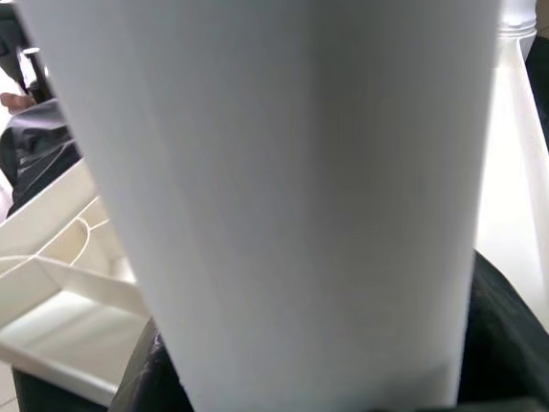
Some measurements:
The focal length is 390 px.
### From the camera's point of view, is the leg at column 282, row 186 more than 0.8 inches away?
Yes

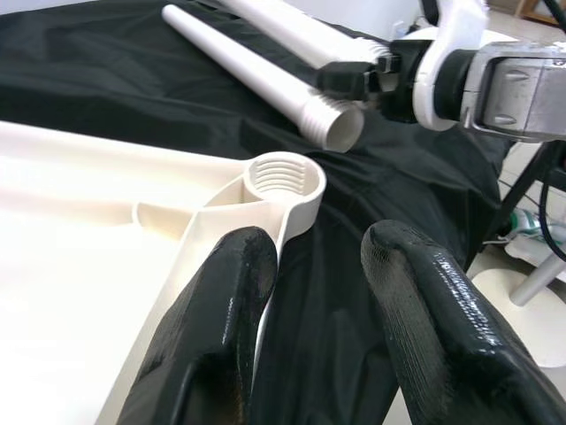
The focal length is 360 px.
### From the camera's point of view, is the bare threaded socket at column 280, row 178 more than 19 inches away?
No

